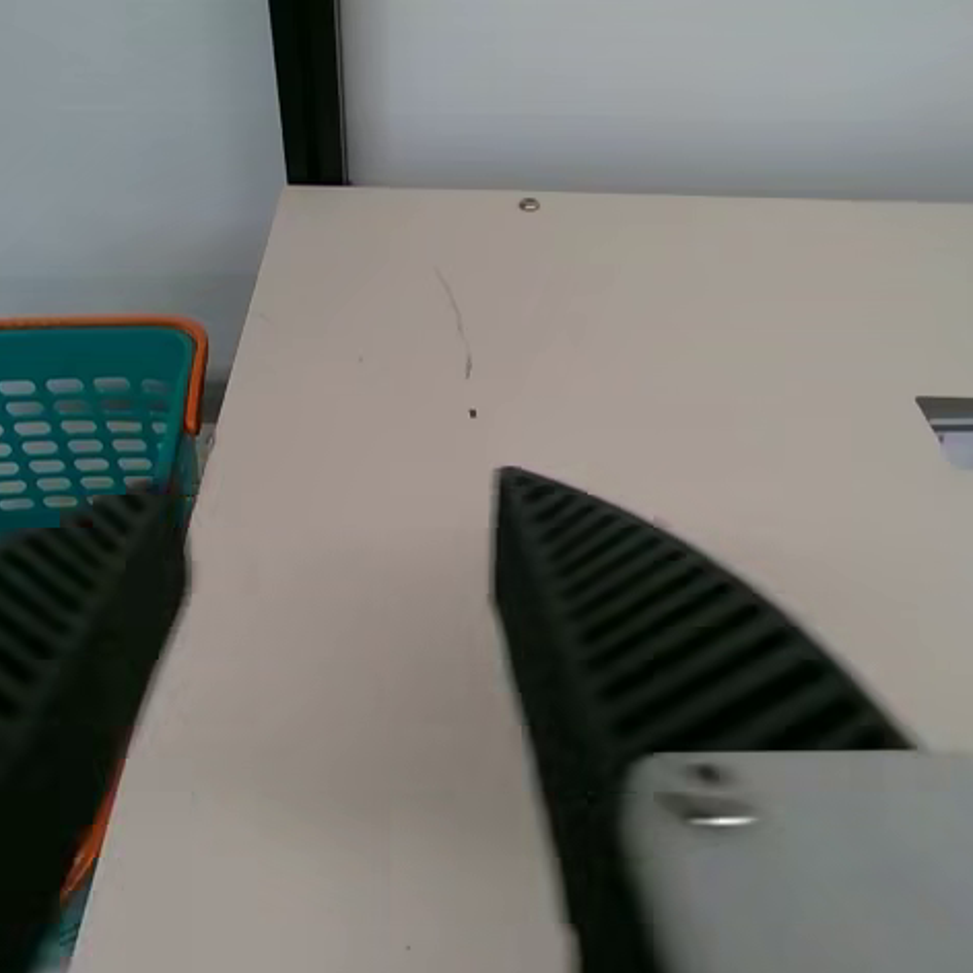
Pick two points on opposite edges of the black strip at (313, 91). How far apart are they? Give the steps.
Real span ~ 4.0 cm
Edge pixels: (279, 94), (341, 90)
Span in pixels = sqrt((341 - 279)**2 + (94 - 90)**2) = 62 px
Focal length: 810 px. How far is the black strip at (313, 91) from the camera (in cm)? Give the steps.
Depth = focal length * real span / span in pixels = 810 * 4.0 / 62 = 52.3 cm
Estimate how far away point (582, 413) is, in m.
0.41
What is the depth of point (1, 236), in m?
0.65
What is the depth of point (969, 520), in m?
0.36
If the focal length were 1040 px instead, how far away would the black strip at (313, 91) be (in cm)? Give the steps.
Depth = focal length * real span / span in pixels = 1040 * 4.0 / 62 = 67.1 cm
